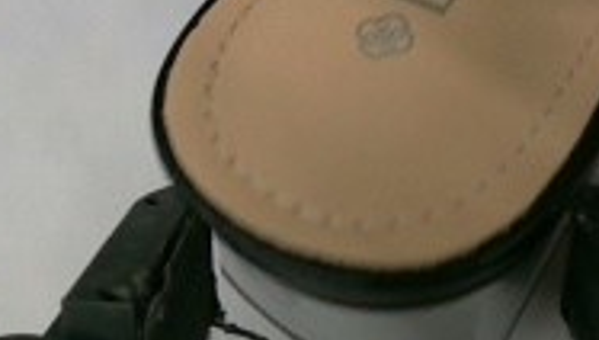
Where in the image can you see the tan insole?
=> 453,30
Tell me the distance between the camera and the spot at pixel 533,97.
=> The estimated depth of the spot at pixel 533,97 from the camera is 8.1 cm.
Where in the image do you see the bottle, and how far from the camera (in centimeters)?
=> I don't see any bottle in this image.
